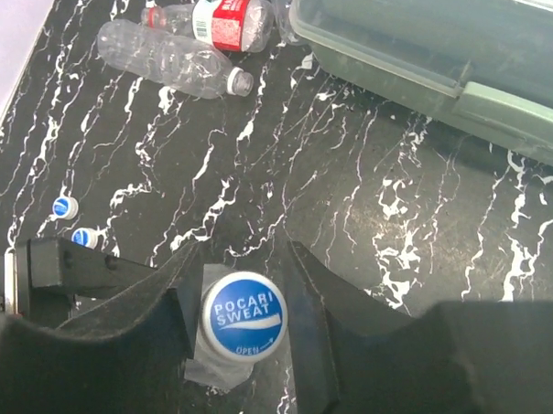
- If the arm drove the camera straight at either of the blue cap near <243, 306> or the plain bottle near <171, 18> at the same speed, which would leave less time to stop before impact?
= the blue cap
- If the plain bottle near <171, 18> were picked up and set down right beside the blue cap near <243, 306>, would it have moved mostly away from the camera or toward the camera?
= toward the camera
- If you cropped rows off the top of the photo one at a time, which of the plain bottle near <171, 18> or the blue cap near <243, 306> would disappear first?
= the plain bottle
